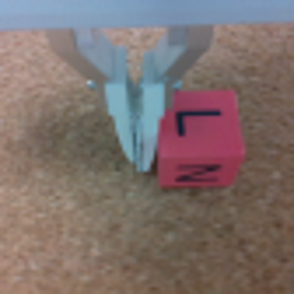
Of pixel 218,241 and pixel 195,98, pixel 218,241 is lower.
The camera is 171 millimeters above the table.
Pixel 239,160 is 17 millimeters above the table.
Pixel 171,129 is 24 millimeters above the table.
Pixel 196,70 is 0 millimeters above the table.
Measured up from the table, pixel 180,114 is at 24 millimeters.
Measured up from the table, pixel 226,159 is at 19 millimeters.
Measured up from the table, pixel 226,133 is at 23 millimeters.
